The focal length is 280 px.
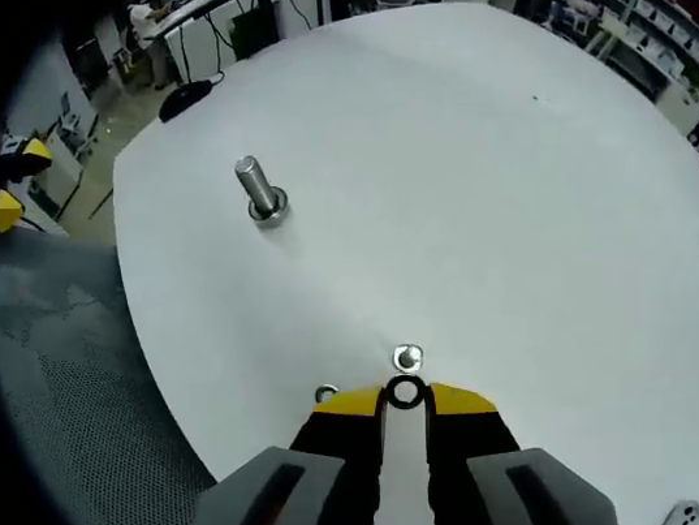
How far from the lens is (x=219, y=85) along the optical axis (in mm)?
387

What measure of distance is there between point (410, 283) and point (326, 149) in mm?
165

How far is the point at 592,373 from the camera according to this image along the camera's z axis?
0.487 feet

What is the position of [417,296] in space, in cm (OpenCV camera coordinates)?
(5.0, 2.5, 19.8)

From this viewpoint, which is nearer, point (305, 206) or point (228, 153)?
point (305, 206)

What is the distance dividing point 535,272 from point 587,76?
1.996ft

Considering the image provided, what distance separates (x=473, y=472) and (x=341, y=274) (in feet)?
0.574

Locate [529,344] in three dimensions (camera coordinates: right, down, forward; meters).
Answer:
(0.134, 0.063, 0.170)

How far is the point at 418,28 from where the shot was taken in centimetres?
41.6

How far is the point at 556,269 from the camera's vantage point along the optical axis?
19.0cm

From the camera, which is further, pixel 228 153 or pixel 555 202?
pixel 228 153

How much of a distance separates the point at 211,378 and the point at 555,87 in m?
0.620

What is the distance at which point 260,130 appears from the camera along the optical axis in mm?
299

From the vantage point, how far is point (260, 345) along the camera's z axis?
197mm

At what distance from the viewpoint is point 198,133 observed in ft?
1.070

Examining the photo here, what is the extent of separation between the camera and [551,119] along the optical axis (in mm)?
268

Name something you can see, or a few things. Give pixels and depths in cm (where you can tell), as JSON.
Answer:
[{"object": "loose washer", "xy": [328, 395]}, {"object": "table", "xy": [503, 188], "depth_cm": 22.7}, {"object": "thicker bolt", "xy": [260, 192], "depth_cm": 20.6}, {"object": "small stud", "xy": [409, 358], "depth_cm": 17.9}, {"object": "grey mesh chair", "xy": [73, 395]}]

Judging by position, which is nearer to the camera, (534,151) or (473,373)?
(473,373)
